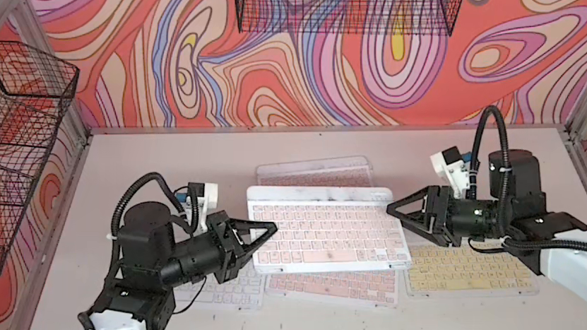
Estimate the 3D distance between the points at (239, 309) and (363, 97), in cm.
56.7
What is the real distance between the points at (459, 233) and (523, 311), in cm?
30.4
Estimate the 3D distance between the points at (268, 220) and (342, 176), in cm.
37.6
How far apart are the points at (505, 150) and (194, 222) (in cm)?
42.7
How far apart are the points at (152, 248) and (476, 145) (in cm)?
49.1
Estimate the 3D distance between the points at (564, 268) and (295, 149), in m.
0.764
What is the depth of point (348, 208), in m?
0.830
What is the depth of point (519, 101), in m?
1.218
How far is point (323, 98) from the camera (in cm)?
120.6
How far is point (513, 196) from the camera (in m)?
0.692
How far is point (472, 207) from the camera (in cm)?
74.6
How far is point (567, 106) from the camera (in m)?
1.230
